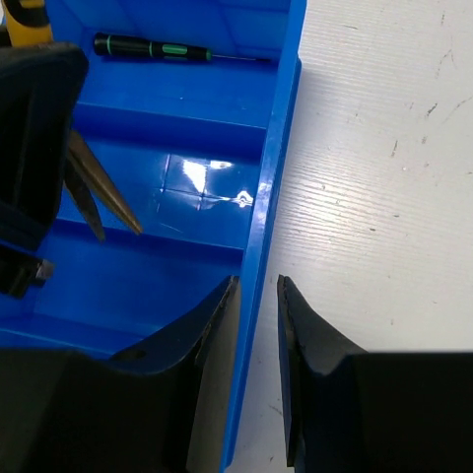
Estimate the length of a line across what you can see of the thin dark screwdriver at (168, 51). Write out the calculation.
True size ≈ 14.2 cm
Opposite edges: (93, 43), (264, 62)
Size in the image = sqrt((264 - 93)^2 + (62 - 43)^2) = 172 px
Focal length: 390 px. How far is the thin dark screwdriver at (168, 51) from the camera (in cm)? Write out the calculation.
Distance from the camera = focal length * true size / size in the image = 390 * 14.2 / 172 = 32.2 cm
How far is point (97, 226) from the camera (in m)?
0.214
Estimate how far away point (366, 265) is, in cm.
30.7
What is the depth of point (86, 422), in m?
0.034
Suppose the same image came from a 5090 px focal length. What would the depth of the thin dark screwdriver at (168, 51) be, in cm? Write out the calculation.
Distance from the camera = focal length * true size / size in the image = 5090 * 14.2 / 172 = 420.2 cm
